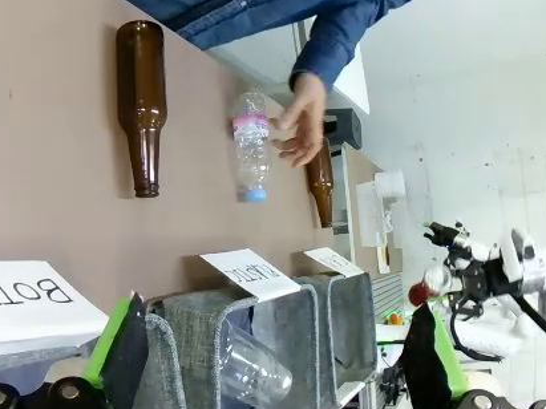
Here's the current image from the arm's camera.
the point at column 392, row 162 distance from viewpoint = 412.3 centimeters
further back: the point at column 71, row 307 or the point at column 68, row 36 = The point at column 68, row 36
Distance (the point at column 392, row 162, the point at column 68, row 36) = 389.2 centimeters
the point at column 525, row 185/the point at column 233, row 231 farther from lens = The point at column 525, row 185
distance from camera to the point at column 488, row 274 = 81.9 centimeters
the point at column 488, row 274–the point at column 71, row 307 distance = 73.2 centimeters
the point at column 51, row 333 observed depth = 29.3 centimeters
